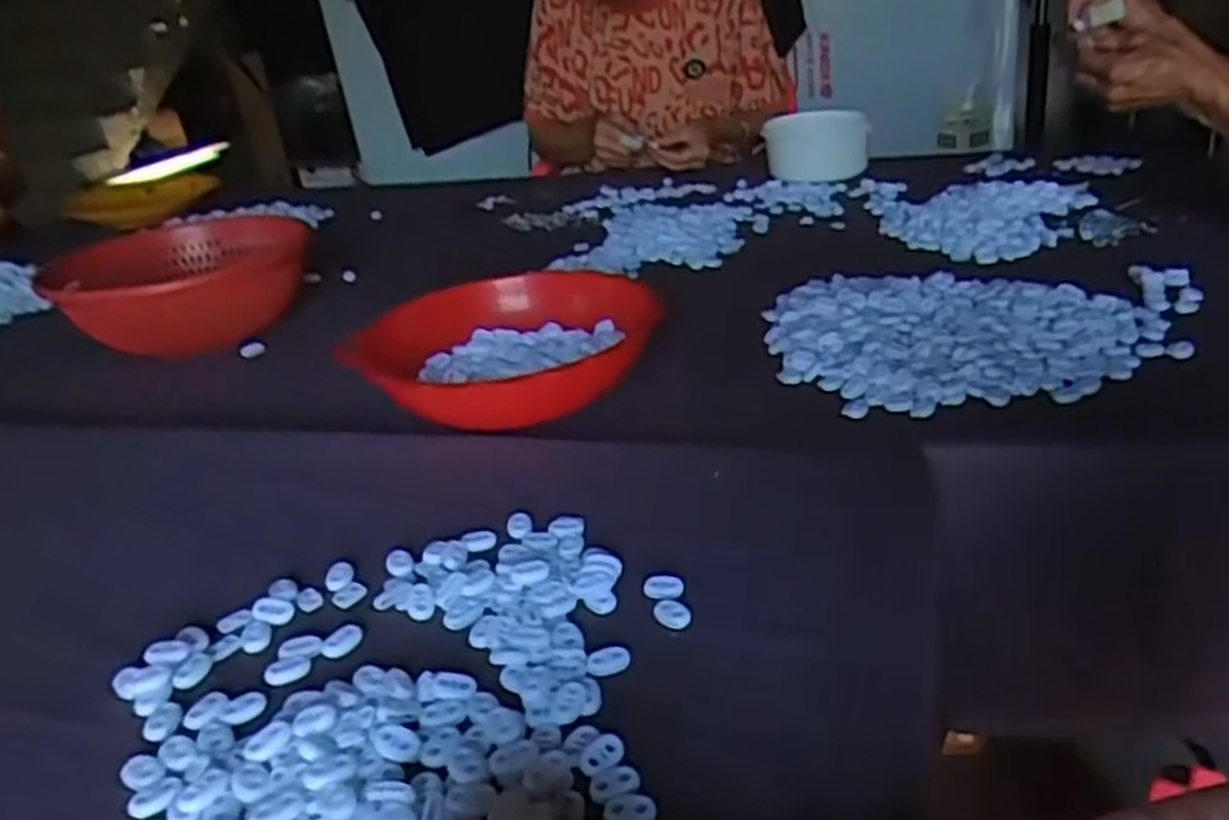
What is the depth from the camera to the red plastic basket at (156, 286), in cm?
98.0
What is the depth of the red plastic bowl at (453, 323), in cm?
76.2
